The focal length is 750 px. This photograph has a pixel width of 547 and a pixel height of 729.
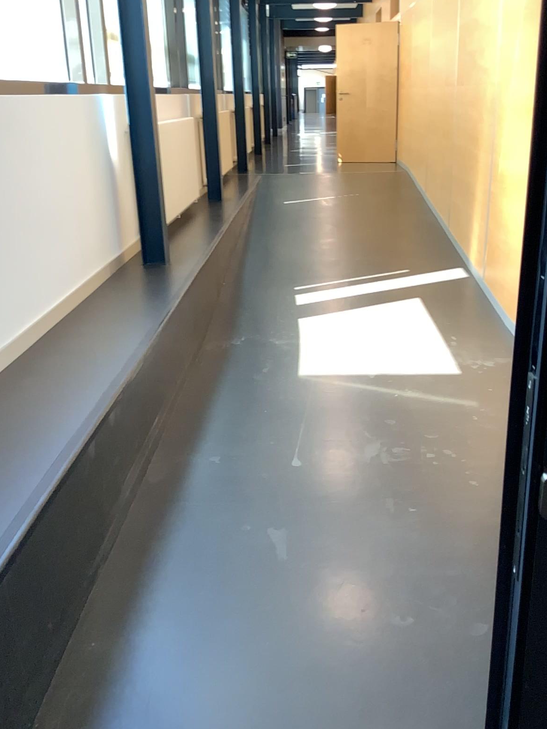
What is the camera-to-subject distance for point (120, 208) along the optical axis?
4760 mm

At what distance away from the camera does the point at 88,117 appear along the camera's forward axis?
426 centimetres

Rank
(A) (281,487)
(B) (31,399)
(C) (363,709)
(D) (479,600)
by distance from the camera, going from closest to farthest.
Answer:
(C) (363,709)
(D) (479,600)
(B) (31,399)
(A) (281,487)

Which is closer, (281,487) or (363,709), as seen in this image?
(363,709)

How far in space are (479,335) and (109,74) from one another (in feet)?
9.15

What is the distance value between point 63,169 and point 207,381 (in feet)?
4.38

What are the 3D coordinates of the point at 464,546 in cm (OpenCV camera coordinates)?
(68, 64, 263)

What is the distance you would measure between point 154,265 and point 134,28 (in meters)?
1.43

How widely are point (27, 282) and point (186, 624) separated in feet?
5.72

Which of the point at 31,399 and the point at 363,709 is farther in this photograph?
the point at 31,399

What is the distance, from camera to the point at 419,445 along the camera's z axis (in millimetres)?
3382

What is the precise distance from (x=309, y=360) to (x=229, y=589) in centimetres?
217

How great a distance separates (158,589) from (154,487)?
69 centimetres

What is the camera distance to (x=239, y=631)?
2.25m

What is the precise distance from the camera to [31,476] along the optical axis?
86.3 inches

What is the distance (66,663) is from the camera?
2.14 m

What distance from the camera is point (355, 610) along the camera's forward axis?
232cm

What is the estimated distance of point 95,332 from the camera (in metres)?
3.56

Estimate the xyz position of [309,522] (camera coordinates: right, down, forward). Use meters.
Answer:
(0.14, 0.59, 2.81)

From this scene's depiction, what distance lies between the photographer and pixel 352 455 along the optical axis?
3316 mm

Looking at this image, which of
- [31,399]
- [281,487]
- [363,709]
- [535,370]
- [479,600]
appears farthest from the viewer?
[281,487]

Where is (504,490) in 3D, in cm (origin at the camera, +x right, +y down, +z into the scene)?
(34, 19, 111)
